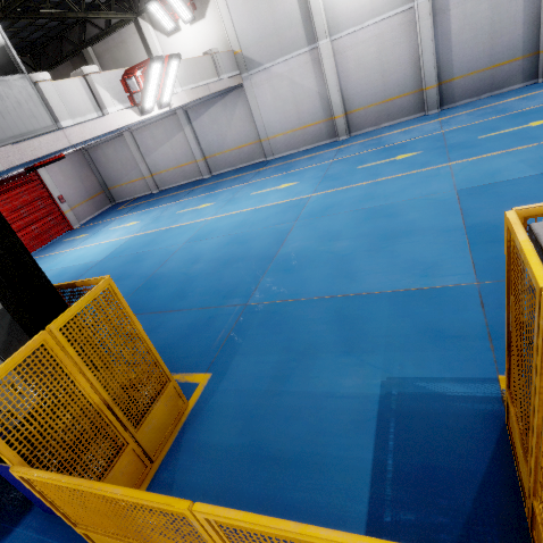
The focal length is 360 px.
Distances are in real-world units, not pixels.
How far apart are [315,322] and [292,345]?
0.63m

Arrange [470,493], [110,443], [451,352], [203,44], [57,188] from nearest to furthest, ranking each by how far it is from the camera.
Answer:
1. [470,493]
2. [110,443]
3. [451,352]
4. [203,44]
5. [57,188]

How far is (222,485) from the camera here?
3899 millimetres

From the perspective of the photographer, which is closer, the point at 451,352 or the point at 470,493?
the point at 470,493

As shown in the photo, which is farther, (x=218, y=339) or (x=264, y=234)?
(x=264, y=234)

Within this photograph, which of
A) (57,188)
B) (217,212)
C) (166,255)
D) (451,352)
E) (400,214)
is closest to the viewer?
(451,352)

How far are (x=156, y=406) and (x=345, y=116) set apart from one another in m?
16.7

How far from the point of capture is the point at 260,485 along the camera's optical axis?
3.76 m

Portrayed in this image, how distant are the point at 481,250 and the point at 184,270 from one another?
697 centimetres

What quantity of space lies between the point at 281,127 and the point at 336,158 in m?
5.00

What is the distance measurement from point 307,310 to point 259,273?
222 cm

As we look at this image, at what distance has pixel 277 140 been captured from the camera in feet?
63.4

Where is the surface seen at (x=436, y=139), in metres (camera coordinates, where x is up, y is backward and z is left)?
(4.46, -12.98, -5.60)

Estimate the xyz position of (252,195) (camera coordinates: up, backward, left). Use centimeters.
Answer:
(292, -1455, 77)

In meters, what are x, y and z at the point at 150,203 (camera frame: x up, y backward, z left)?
(3.73, -20.49, 6.83)

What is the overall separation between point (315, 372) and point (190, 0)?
61.6 ft

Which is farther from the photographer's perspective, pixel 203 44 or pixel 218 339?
pixel 203 44

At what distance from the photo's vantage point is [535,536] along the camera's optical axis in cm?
269

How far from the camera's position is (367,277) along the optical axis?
6.72m

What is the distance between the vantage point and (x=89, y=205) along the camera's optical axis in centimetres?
2317

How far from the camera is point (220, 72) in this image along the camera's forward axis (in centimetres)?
1640

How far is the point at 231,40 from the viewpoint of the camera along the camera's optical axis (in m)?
17.6

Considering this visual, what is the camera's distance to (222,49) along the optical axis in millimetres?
18088
